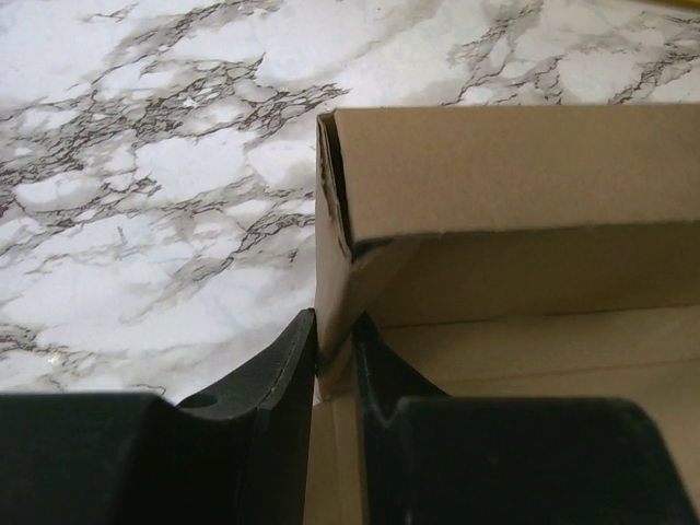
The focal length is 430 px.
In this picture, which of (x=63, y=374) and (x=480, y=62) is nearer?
(x=63, y=374)

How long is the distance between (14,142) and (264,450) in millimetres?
248

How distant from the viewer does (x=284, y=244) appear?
0.21 m

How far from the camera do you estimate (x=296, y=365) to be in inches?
3.77

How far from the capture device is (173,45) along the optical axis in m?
0.26

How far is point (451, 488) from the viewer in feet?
0.10

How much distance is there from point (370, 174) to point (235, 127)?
18.8 centimetres

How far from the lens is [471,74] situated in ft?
0.90

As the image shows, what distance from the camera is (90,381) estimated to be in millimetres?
182

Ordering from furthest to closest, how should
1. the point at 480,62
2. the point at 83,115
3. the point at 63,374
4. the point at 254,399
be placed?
the point at 480,62, the point at 83,115, the point at 63,374, the point at 254,399

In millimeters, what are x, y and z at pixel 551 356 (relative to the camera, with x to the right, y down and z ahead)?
(93, 41, 198)

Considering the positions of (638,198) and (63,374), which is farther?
(63,374)

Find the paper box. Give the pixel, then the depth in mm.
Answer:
(492, 175), 79 mm

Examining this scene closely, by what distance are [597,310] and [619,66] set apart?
0.19m

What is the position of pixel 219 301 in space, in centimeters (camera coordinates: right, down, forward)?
(-6.3, 1.6, 20.0)

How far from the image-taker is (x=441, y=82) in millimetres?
268

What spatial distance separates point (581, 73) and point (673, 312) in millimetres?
169

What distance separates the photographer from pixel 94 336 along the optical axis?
0.619 feet
